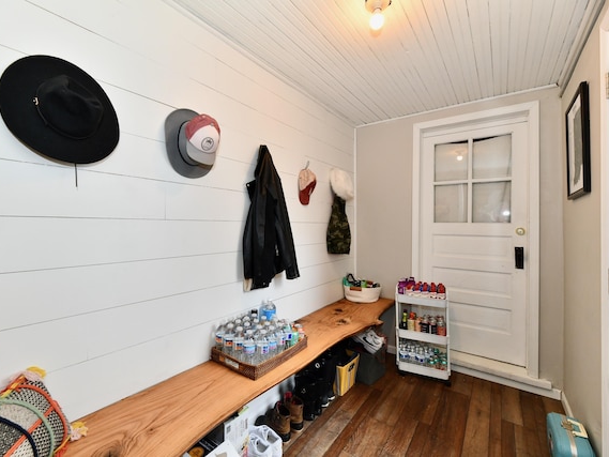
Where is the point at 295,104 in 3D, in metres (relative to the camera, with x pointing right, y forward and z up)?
(-0.07, 2.14, 0.98)

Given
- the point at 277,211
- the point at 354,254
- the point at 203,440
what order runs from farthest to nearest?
the point at 354,254 → the point at 277,211 → the point at 203,440

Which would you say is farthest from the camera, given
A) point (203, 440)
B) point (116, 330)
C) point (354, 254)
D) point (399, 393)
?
point (354, 254)

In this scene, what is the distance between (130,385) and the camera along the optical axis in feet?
3.79

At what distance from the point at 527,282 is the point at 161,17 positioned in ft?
10.2

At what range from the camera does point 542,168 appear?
2263 mm

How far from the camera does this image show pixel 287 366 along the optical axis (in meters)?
1.45

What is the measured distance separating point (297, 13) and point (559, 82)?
2.10 meters

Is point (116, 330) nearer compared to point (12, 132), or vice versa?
point (12, 132)

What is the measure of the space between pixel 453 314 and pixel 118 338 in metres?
2.68

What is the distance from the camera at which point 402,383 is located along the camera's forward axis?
2321 millimetres

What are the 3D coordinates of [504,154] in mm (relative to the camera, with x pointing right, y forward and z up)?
(1730, 2451, 641)

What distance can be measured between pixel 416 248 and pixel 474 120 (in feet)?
4.12

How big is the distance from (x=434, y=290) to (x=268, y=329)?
1.57 metres

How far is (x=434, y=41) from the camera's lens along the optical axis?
166 cm

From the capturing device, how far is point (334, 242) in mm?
2551

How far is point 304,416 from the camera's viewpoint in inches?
72.7

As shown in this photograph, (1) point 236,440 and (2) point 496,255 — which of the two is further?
(2) point 496,255

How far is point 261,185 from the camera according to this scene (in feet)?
5.63

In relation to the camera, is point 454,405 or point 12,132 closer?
point 12,132

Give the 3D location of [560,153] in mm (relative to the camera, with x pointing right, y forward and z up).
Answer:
(1959, 2190, 576)

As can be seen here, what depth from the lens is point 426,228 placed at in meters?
2.74

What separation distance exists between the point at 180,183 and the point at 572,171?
243 centimetres
